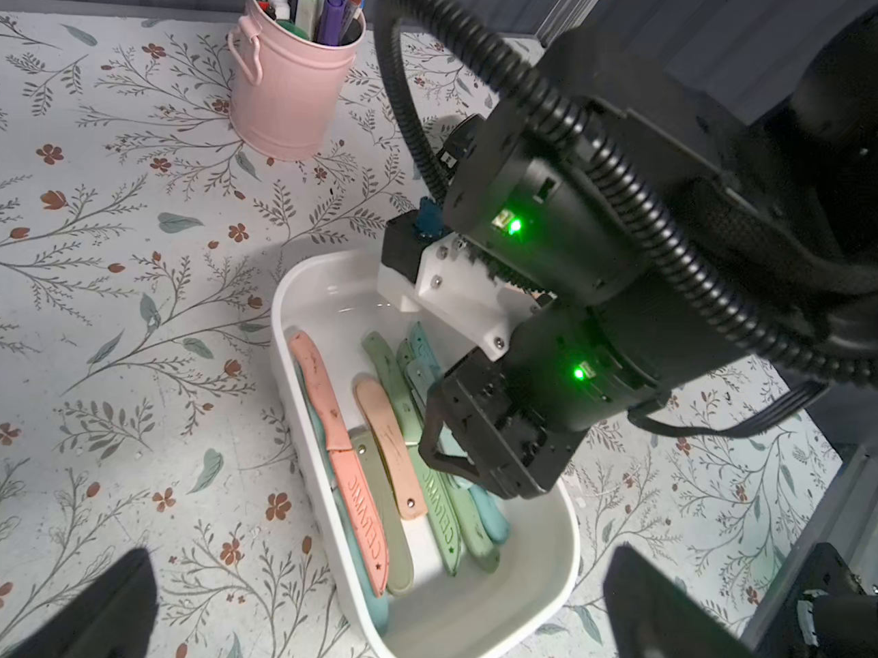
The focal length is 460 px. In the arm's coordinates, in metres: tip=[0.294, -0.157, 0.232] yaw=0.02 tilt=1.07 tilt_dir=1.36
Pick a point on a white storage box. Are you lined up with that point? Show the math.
White storage box: pixel (462, 618)
Spot straight below the gripper: (233, 597)
Gap right in the image ≈ 0.139 m
Gap up in the image ≈ -0.011 m
Image right, in the arm's axes = (cos(yaw), sin(yaw)) = (cos(0.02), sin(0.02)) = (1.000, 0.020)
Image up, in the arm's axes = (-sin(yaw), cos(yaw)) = (-0.020, 1.000)
Move = gap right × image right + gap up × image up = 0.139 × (1.000, 0.020) + (-0.011) × (-0.020, 1.000) = (0.139, -0.008) m
New position = tip + move = (0.294, -0.157) + (0.139, -0.008) = (0.433, -0.165) m
Distance to move = √(0.139² + (-0.008)²) = 0.139 m
Lined up (within 0.02 m)? 0.139 ≥ 0.02, so no
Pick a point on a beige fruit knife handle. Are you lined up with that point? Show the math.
Beige fruit knife handle: pixel (372, 399)
Spot straight below the gripper: (233, 597)
Gap right in the image ≈ 0.081 m
Gap up in the image ≈ 0.121 m
Image right, in the arm's axes = (cos(yaw), sin(yaw)) = (cos(0.02), sin(0.02)) = (1.000, 0.020)
Image up, in the arm's axes = (-sin(yaw), cos(yaw)) = (-0.020, 1.000)
Move = gap right × image right + gap up × image up = 0.081 × (1.000, 0.020) + 0.121 × (-0.020, 1.000) = (0.079, 0.123) m
New position = tip + move = (0.294, -0.157) + (0.079, 0.123) = (0.373, -0.034) m
Distance to move = √(0.079² + 0.123²) = 0.146 m
Lined up (within 0.02 m)? 0.146 ≥ 0.02, so no
